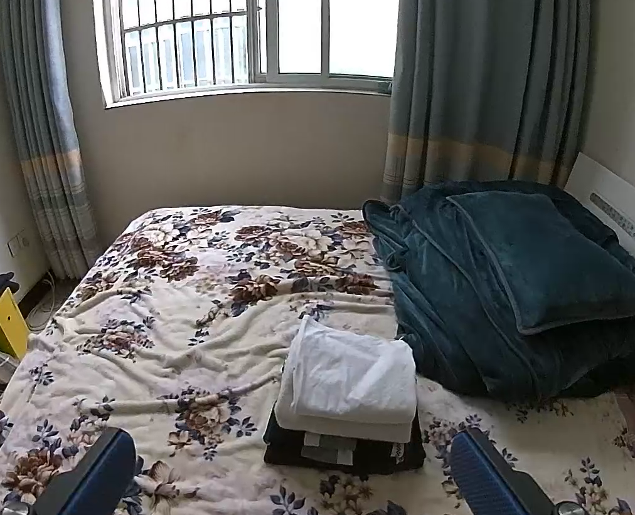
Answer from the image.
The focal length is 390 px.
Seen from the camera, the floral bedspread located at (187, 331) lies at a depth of 95 centimeters.
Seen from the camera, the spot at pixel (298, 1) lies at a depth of 151 centimeters.
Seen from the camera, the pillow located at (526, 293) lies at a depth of 80 centimeters.
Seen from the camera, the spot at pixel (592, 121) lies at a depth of 136 centimeters.
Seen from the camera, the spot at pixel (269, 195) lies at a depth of 179 centimeters.
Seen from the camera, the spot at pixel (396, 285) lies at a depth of 113 centimeters.
